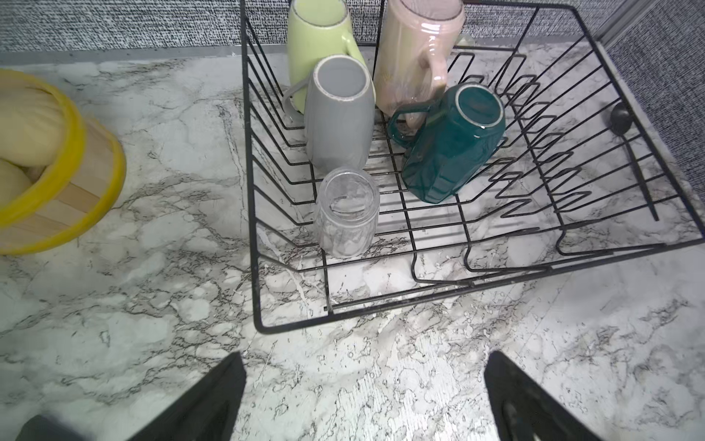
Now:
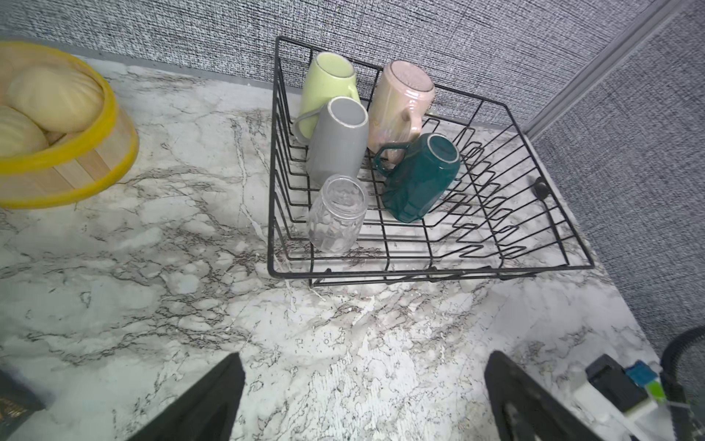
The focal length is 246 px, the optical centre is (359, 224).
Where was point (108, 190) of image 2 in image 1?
[105, 218]
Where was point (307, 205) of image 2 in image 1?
[314, 201]
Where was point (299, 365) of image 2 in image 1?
[324, 384]
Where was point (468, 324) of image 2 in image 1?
[518, 315]
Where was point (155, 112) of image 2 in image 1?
[135, 116]
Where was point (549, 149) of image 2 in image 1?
[635, 55]
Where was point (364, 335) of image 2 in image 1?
[392, 343]
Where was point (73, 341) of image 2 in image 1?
[102, 382]
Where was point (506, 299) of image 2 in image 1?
[568, 277]
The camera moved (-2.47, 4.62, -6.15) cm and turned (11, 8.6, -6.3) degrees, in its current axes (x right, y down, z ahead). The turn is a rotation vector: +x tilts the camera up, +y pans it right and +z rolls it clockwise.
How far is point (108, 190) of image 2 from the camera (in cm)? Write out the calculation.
Match in image 1: (105, 218)
Lens distortion: small
Corrected for the turn = (105, 218) rotated by (-11, -8.6, 6.3) degrees = (13, 233)
Shift in x = 13 − 108 = -95 px
Pixels from centre = 13 − 359 = -346 px
Depth = (focal length × move right − pixels from centre × move ahead) ÷ shift = (246 × (-2.47) − (-346) × (-6.15)) ÷ (-95) = (-607.62 − 2127.9) ÷ (-95) = -2735.52 ÷ (-95) = 28.8 cm
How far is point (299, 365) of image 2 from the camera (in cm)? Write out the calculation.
Match in image 1: (324, 384)
Lens distortion: small, but non-square pixels can throw off triangulation
Depth ≈ 27.5 cm
